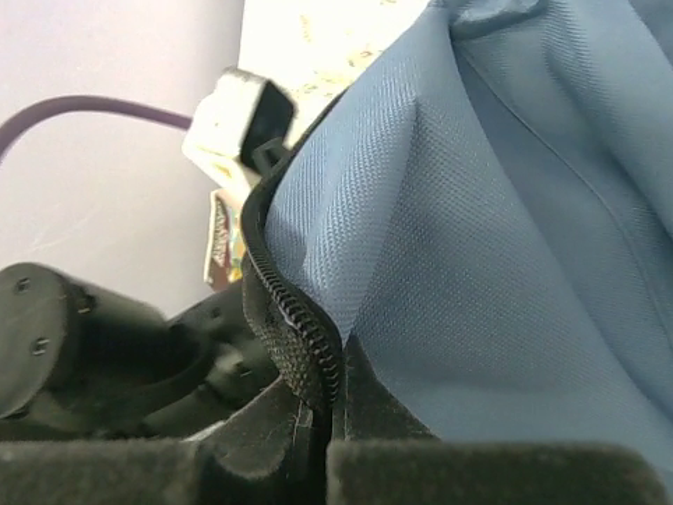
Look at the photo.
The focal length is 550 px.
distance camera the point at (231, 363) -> 9.6 in.
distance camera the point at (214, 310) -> 9.9 in.
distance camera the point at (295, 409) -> 3.5 in.
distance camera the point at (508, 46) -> 7.9 in.
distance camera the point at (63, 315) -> 7.5 in.
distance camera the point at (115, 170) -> 26.2 in.
